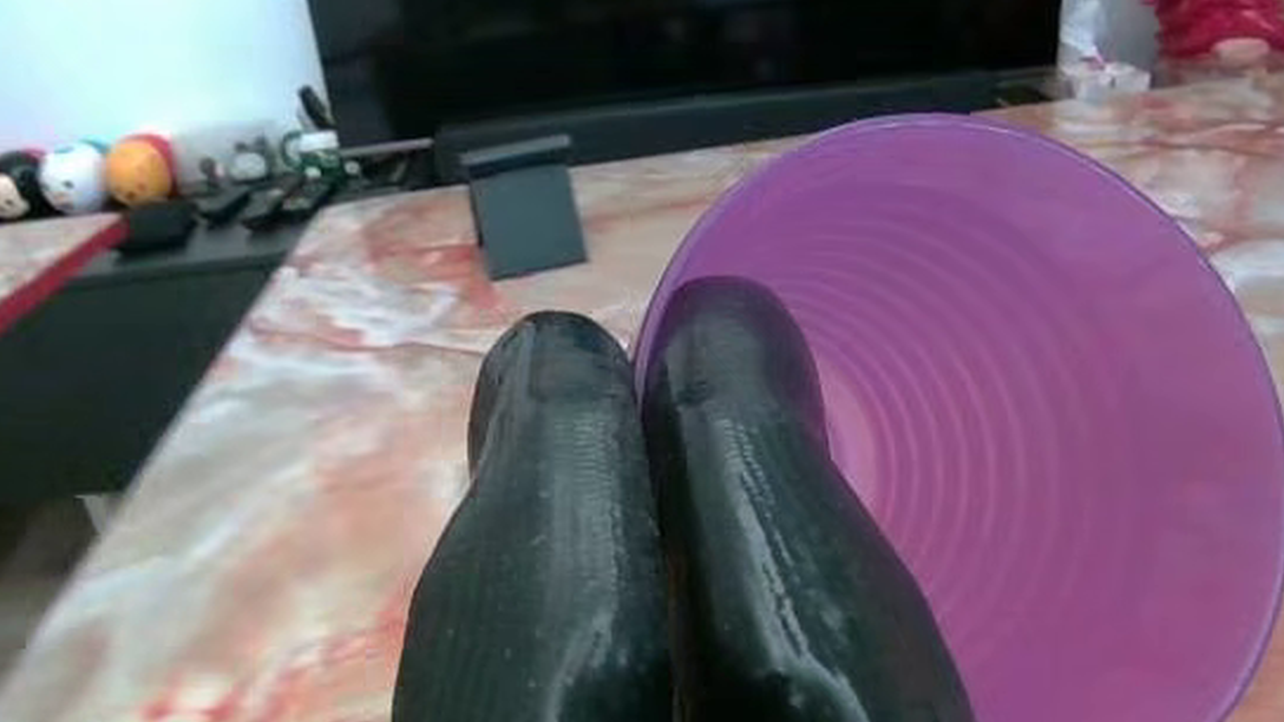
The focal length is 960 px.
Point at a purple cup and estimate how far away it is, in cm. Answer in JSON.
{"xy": [1056, 421], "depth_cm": 13.0}
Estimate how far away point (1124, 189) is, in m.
0.112
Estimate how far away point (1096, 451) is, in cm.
12.5
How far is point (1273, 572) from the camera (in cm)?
10.1
